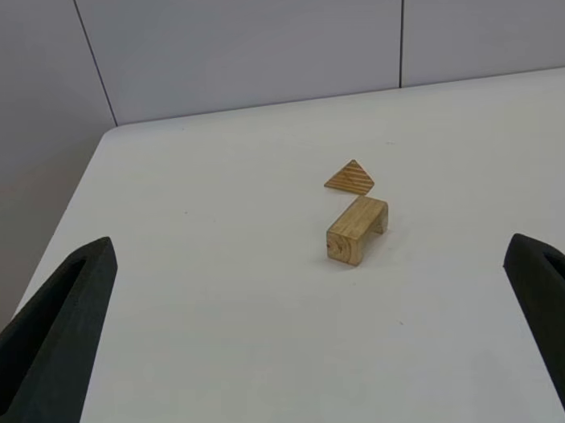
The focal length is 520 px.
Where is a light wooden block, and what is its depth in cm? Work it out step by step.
Position in the image: (359, 221)
Opposite edges: (334, 259), (379, 199)
Size in the image = √((379 - 334)² + (259 - 199)²) = 75 px
Actual size ≈ 6.7 cm
Distance = focal length × actual size / size in the image = 520 × 6.7 / 75 = 46.5 cm
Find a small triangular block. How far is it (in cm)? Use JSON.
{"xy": [349, 180], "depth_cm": 54.6}
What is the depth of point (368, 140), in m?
0.611
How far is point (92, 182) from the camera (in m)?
0.611
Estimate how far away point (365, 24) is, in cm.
66.2
